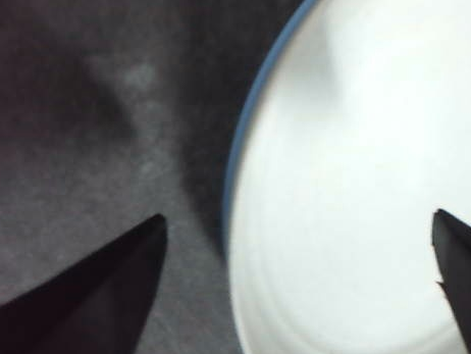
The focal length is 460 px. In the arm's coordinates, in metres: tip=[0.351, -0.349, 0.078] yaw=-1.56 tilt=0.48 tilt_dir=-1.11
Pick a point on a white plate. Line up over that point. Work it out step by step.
White plate: pixel (447, 78)
Going straight down, the gripper lands at: (259, 188)
Gap right in the image ≈ 0.083 m
Gap up in the image ≈ 0.033 m
Image right, in the arm's axes = (cos(yaw), sin(yaw)) = (cos(-1.56), sin(-1.56)) = (0.011, -1.000)
Image up, in the arm's axes = (-sin(yaw), cos(yaw)) = (1.000, 0.011)
Move = gap right × image right + gap up × image up = 0.083 × (0.011, -1.000) + 0.033 × (1.000, 0.011) = (0.034, -0.083) m
New position = tip + move = (0.351, -0.349) + (0.034, -0.083) = (0.385, -0.432) m
Length of the move = √(0.034² + (-0.083)²) = 0.090 m
Already lined up (within 0.02 m)? 0.090 ≥ 0.02, so no
